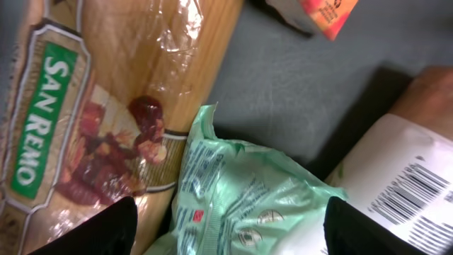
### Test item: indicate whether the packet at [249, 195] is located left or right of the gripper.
Right.

